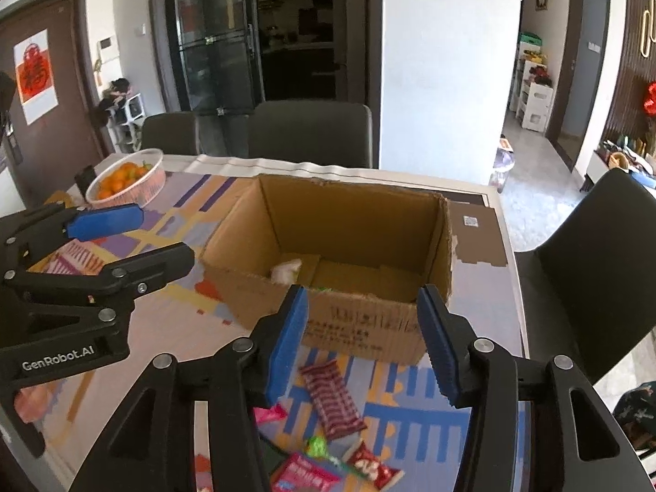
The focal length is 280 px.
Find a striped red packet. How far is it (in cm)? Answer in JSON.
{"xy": [334, 405], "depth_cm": 25.8}
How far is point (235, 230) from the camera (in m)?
0.30
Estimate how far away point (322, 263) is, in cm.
41.9
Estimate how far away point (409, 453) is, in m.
0.22
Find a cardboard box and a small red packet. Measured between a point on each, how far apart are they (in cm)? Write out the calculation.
Cardboard box: pixel (367, 246), depth ≈ 38.2 cm
Small red packet: pixel (359, 457), depth ≈ 20.4 cm
Offset across the image ≈ 19.8 cm
Depth offset = 38.2 - 20.4 = 17.8 cm
Distance = √(offset across the image² + depth offset²) = √(19.8² + 17.8²) = 26.6 cm
